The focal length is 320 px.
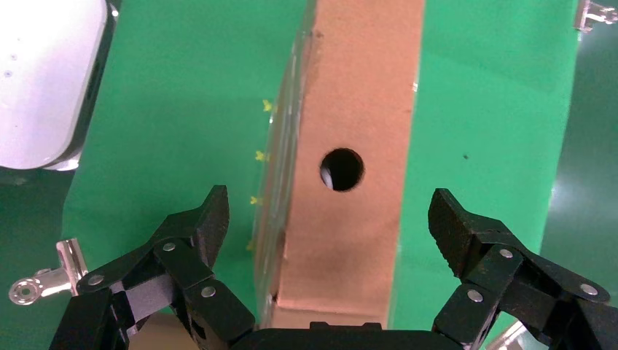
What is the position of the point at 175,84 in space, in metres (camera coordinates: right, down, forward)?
(-0.158, -0.110, 0.367)

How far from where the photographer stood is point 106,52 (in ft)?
1.173

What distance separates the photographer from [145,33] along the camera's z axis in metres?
0.364

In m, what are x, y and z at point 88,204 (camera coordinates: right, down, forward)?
(-0.247, 0.029, 0.349)

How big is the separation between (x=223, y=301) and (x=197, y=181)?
30.8cm

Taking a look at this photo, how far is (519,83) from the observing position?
43.1 centimetres

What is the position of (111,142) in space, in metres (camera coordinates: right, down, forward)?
(-0.224, -0.041, 0.355)

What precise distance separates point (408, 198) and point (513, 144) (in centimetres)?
16.8

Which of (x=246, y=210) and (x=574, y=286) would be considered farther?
(x=246, y=210)

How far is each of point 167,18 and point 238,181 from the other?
0.207 meters

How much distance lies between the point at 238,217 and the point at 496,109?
0.367 metres

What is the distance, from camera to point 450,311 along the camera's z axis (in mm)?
78

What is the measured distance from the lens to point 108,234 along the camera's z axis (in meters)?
0.351

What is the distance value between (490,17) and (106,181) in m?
0.528

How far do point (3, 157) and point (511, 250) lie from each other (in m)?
0.451

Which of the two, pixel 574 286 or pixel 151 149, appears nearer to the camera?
pixel 574 286

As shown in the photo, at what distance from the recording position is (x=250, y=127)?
378 millimetres

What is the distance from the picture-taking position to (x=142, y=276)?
0.094m

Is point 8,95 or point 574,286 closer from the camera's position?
point 574,286

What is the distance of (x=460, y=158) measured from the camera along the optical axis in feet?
1.367

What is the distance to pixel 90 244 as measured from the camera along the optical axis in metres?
0.348
